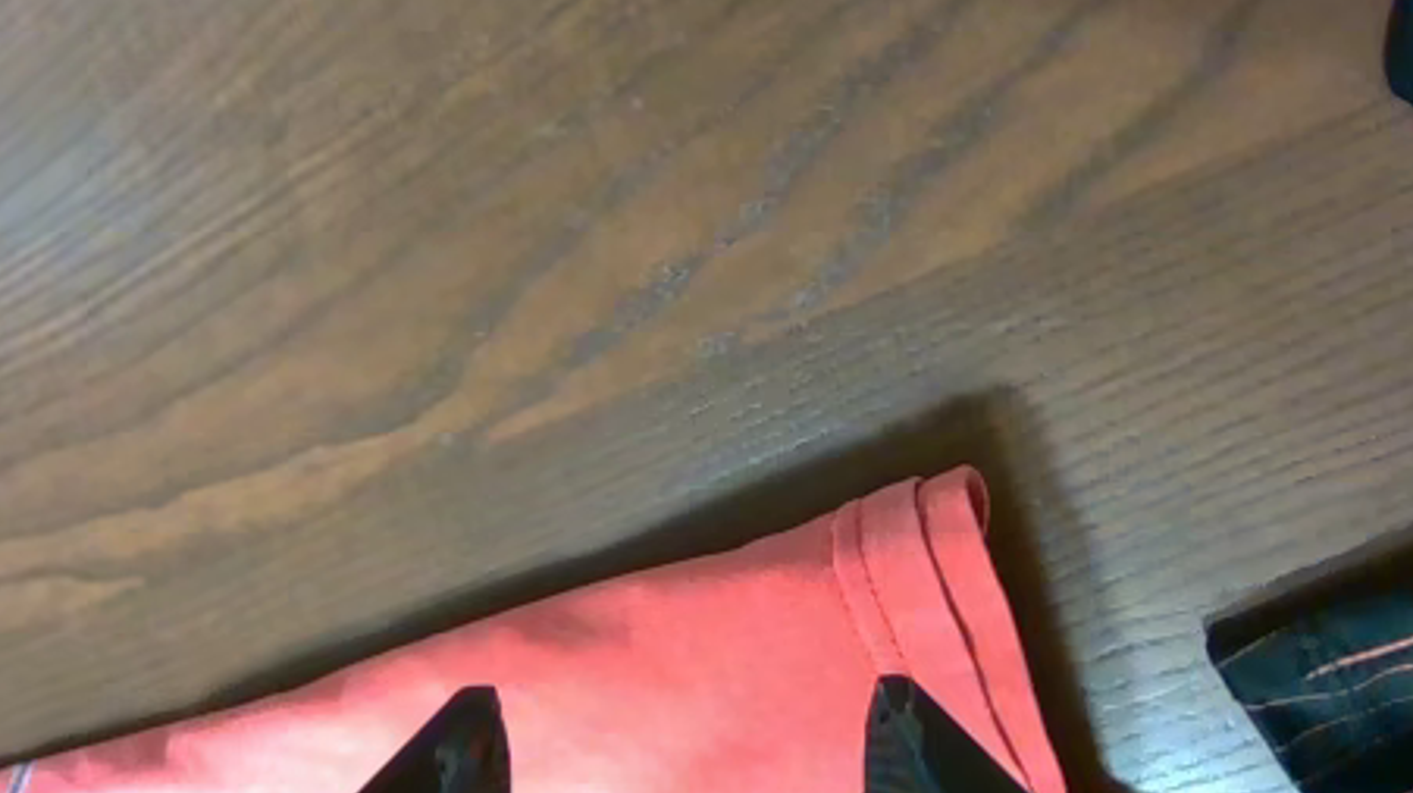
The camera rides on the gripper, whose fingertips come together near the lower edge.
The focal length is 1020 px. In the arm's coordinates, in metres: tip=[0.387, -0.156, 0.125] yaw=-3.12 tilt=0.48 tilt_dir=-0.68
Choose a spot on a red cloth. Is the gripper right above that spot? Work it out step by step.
Red cloth: at (684, 675)
Where the gripper would land: (899, 498)
Gap right in the image ≈ -0.045 m
Gap up in the image ≈ -0.044 m
Image right, in the arm's axes = (cos(yaw), sin(yaw)) = (cos(-3.12), sin(-3.12)) = (-1.000, -0.022)
Image up, in the arm's axes = (-sin(yaw), cos(yaw)) = (0.022, -1.000)
Move = gap right × image right + gap up × image up = -0.045 × (-1.000, -0.022) + (-0.044) × (0.022, -1.000) = (0.044, 0.045) m
New position = tip + move = (0.387, -0.156) + (0.044, 0.045) = (0.431, -0.111) m
Length of the move = √(0.044² + 0.045²) = 0.063 m
Lined up (within 0.02 m)? 0.063 ≥ 0.02, so no
